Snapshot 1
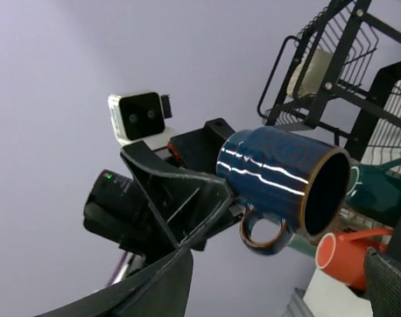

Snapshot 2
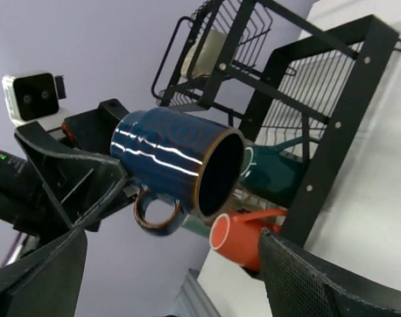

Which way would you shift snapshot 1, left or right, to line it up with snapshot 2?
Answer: Left.
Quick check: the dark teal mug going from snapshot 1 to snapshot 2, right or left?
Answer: Left.
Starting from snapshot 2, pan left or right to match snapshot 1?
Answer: Left.
